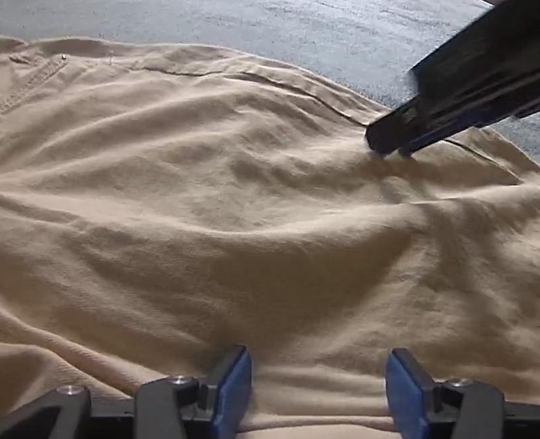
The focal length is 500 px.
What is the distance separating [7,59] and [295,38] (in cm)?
22.0

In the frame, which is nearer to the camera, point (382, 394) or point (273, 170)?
point (382, 394)

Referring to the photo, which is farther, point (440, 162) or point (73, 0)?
point (73, 0)

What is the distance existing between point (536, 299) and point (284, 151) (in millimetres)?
135

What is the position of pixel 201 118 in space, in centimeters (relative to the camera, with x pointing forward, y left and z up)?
(23.6, 3.3, 4.9)

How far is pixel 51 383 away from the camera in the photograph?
123 mm

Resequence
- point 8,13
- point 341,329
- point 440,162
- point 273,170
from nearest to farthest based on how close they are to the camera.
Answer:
point 341,329
point 273,170
point 440,162
point 8,13

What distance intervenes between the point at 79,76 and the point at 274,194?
13.9 centimetres

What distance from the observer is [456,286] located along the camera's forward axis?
188 mm

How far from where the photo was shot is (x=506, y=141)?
305 mm

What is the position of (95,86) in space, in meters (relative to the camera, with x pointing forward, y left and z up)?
(0.253, 0.095, 0.072)

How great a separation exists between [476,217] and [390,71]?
0.602ft

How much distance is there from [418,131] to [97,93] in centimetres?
16.1

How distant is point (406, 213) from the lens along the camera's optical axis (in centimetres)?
21.5

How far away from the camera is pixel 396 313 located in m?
0.174

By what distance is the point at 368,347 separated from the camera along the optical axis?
162 millimetres

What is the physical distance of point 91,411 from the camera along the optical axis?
9.1 cm

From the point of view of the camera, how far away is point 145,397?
3.63 inches

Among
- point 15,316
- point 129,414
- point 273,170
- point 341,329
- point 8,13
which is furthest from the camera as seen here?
point 8,13

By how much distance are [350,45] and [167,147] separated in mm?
246

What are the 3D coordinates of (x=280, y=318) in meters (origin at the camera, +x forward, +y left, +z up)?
(0.161, -0.003, -0.032)

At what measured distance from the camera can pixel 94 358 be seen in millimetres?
131

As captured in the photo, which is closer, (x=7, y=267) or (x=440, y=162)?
(x=7, y=267)
